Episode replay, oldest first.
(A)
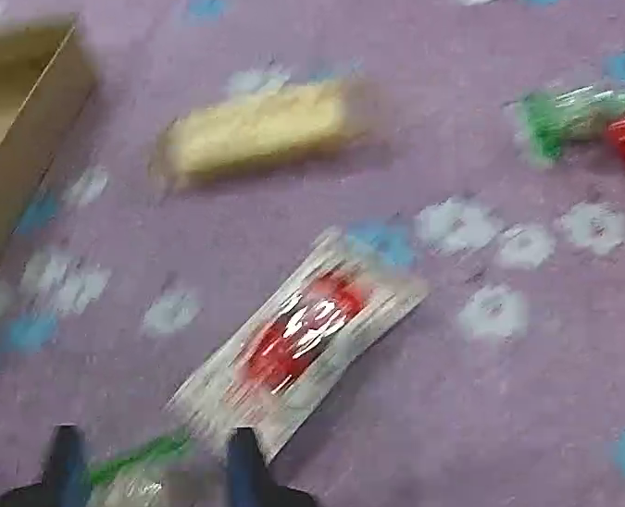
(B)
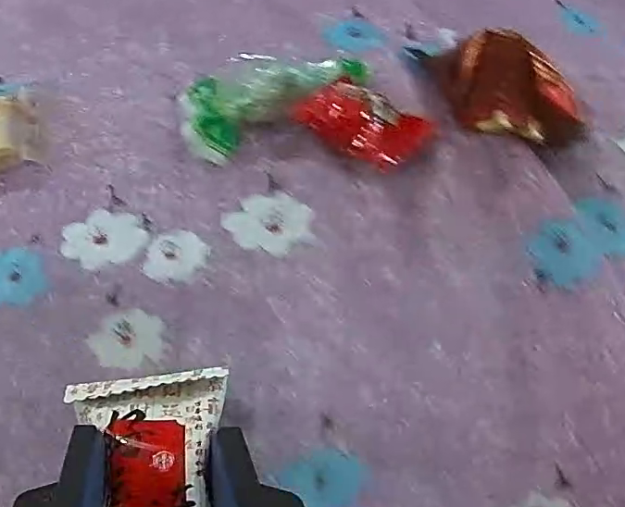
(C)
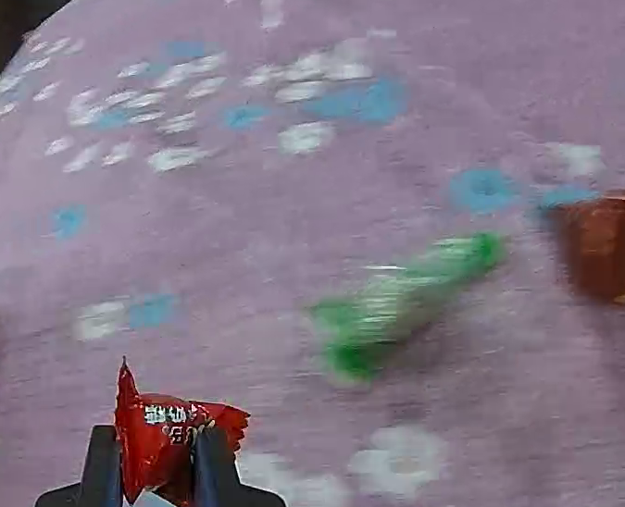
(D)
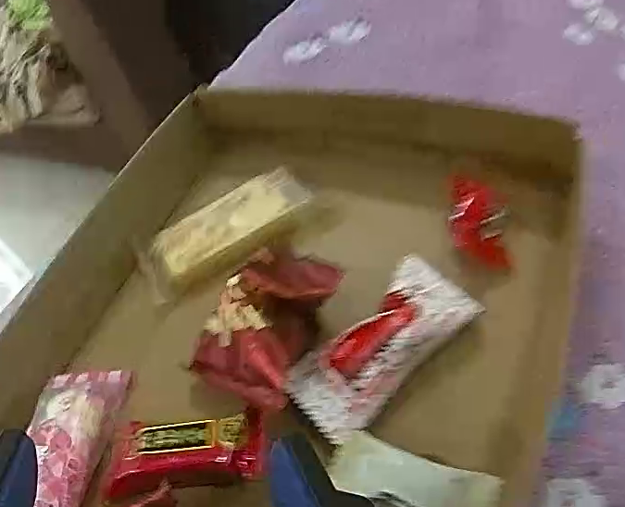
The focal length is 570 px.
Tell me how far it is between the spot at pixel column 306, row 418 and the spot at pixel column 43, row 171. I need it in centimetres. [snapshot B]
12.1

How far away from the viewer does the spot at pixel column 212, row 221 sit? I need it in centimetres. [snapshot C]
25.1

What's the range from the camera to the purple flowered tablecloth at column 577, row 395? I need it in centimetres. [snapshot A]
14.7

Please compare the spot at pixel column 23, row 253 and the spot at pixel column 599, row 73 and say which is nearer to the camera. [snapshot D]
spot at pixel column 599, row 73

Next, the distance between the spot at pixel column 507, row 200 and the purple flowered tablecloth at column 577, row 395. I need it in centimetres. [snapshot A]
7.2

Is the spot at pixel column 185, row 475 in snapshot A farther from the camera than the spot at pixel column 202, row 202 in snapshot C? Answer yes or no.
No

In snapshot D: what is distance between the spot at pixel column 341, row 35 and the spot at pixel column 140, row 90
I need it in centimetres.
107.9

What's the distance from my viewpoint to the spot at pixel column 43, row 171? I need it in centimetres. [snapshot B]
17.7

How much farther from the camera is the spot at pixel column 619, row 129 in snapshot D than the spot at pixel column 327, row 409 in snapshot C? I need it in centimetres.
8.7

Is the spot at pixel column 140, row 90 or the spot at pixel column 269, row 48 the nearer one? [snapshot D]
spot at pixel column 269, row 48

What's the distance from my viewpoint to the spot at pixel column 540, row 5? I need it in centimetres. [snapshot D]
35.4

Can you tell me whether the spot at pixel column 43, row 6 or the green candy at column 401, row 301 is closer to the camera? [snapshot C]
green candy at column 401, row 301

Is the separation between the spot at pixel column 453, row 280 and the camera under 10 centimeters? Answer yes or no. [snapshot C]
No

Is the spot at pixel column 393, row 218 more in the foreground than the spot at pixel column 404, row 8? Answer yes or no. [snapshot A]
Yes

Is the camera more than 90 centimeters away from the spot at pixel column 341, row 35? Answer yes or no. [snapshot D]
No

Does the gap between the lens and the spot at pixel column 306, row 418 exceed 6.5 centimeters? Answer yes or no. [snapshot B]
Yes

